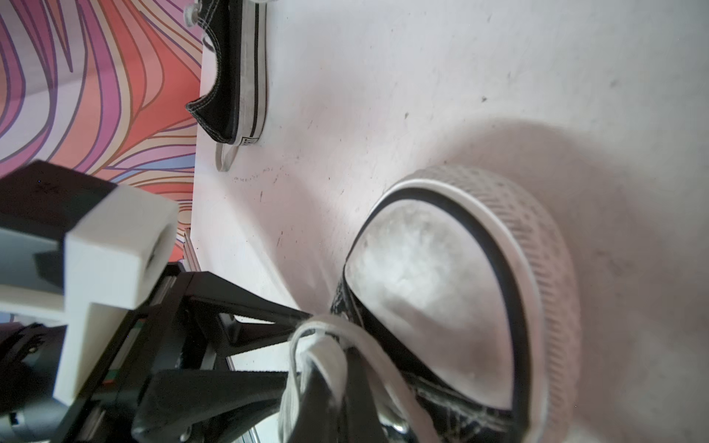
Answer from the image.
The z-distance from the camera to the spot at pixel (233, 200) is 12.7 in.
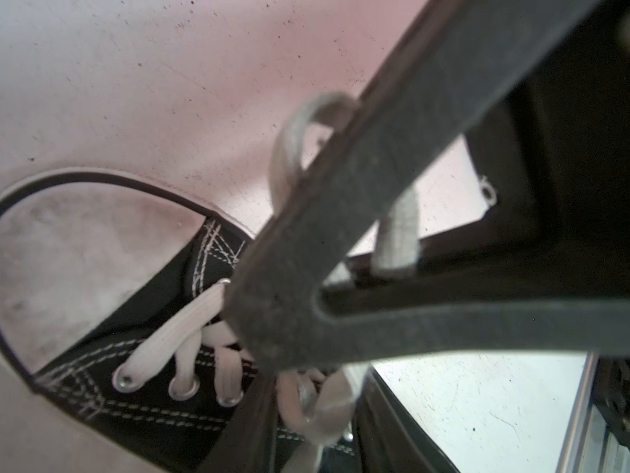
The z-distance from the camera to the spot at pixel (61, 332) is 3.1 in.
